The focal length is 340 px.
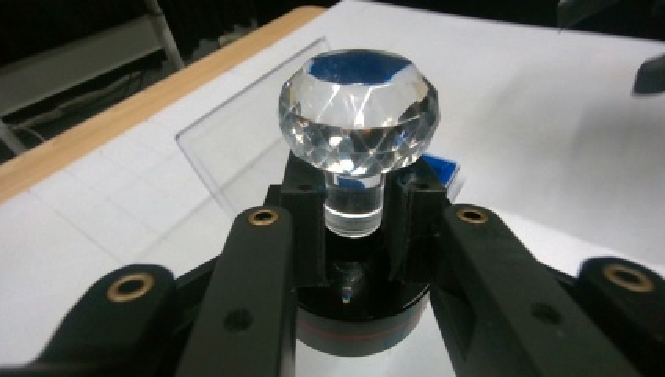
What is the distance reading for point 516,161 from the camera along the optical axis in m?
0.281

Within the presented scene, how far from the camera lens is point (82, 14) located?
134.4cm

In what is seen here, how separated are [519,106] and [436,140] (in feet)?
0.339

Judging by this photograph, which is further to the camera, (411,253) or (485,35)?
(485,35)

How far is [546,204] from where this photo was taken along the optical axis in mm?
246

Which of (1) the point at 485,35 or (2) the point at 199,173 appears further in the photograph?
(1) the point at 485,35

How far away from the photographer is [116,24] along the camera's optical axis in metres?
1.457

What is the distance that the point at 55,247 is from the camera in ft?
0.814

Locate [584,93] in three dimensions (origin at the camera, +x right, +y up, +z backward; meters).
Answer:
(0.255, 0.097, -0.343)

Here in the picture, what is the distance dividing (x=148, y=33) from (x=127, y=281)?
73.85 inches

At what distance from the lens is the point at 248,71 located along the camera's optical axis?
42.1 centimetres

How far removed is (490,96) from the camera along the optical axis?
13.77 inches

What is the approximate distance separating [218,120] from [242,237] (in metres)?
0.143

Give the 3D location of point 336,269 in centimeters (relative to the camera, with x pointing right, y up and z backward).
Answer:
(0.1, -2.4, -10.1)

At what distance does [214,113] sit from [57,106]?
1665 mm

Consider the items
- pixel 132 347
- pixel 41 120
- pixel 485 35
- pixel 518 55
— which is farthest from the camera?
pixel 41 120

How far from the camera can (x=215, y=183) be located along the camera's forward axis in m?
0.202
